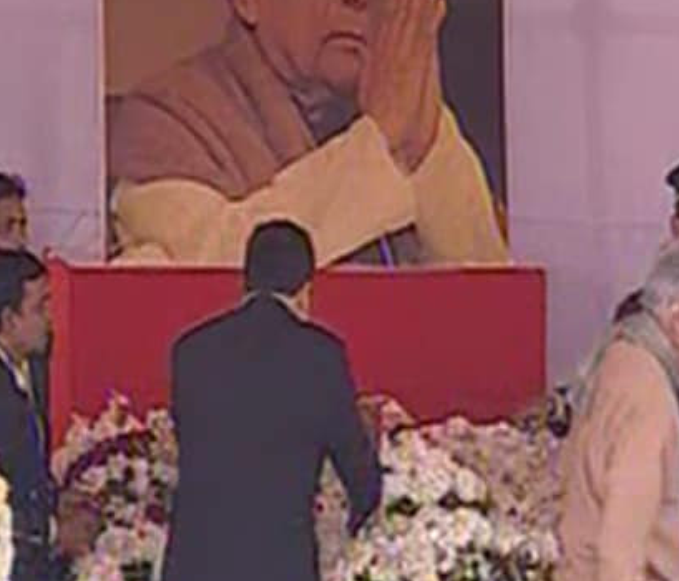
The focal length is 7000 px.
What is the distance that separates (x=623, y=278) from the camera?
20630mm

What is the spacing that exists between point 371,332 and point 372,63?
1553 mm

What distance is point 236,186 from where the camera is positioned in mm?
20057

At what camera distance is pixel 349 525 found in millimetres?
15582

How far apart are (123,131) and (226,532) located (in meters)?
4.95

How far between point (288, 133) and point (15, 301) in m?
4.76

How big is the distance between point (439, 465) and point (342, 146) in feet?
15.2

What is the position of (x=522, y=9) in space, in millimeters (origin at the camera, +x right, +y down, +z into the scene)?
(540, -833, 20698)

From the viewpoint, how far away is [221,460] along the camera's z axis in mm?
14965

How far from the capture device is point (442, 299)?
19.4 metres

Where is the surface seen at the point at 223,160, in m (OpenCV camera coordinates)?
(-0.33, -0.37, 20.06)

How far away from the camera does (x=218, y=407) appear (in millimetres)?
14965

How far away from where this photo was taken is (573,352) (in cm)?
2034

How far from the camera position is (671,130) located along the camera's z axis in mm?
20780

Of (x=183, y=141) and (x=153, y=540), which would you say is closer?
(x=153, y=540)

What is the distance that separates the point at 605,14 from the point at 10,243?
411cm

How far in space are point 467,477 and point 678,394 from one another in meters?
1.62

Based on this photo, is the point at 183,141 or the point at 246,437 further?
the point at 183,141

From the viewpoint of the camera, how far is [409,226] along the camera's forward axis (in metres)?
20.3

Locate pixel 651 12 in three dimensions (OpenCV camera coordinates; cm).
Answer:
(93, -83, 2083)
